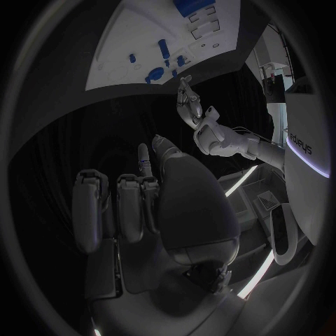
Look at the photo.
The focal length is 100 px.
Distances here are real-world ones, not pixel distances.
- dist the spot at pixel (105, 79) to the spot at pixel (147, 85): 24.0 centimeters
- more distant: the spot at pixel (105, 79) or the spot at pixel (240, 207): the spot at pixel (240, 207)
- depth of the spot at pixel (222, 171): 123.0 centimeters
- the spot at pixel (152, 65) depth value: 23.9 centimeters
